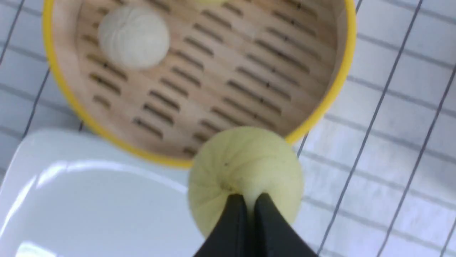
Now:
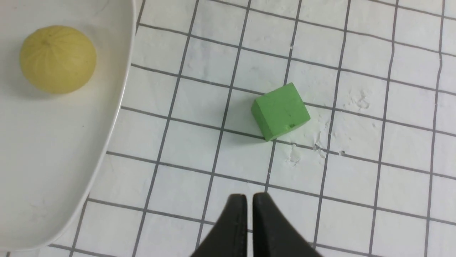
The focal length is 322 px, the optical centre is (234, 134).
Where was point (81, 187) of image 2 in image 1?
out of view
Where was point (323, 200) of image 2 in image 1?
out of view
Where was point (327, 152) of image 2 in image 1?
out of view
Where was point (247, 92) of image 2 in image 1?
out of view
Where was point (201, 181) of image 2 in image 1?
out of view
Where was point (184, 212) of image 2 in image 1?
out of view
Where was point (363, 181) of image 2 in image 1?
out of view
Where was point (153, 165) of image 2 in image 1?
out of view
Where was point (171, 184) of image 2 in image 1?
out of view
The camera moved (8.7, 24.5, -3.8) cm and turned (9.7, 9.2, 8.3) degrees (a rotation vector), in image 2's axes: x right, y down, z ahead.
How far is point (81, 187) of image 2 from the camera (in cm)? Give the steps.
Same point in image 1: out of view, so can't triangulate
Depth by eye ≈ 25.4 cm
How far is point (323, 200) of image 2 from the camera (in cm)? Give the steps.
Same point in image 1: out of view, so can't triangulate
Depth by eye ≈ 28.0 cm
